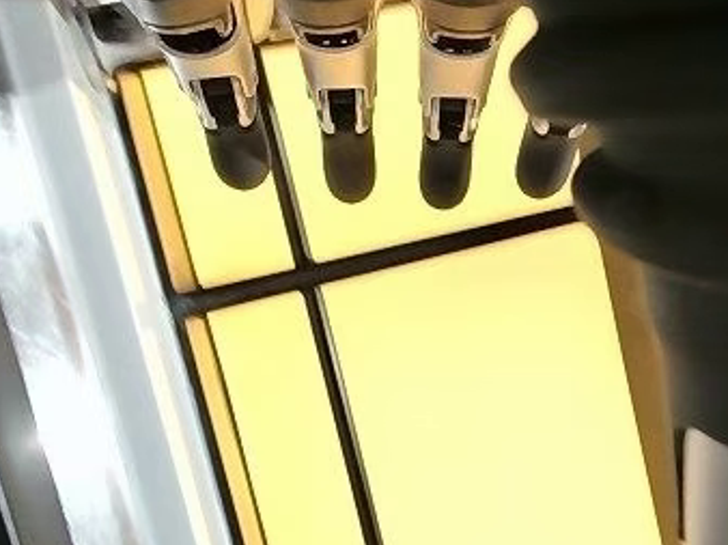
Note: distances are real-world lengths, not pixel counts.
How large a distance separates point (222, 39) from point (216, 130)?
0.072 ft

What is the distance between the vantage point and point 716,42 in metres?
0.047

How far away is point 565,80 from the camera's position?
0.058 m

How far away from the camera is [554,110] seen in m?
0.062

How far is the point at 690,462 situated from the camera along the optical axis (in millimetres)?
60

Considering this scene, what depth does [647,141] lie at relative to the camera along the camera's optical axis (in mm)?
54

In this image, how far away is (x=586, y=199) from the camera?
0.061 metres

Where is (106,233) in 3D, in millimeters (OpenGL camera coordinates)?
(-58, 9, -155)

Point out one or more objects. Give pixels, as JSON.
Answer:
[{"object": "yellow panel", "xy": [494, 528]}]

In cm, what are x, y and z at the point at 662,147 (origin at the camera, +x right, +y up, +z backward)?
(2.3, 1.0, -5.3)

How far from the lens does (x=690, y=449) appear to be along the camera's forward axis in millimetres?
59

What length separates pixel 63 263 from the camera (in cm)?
15.3
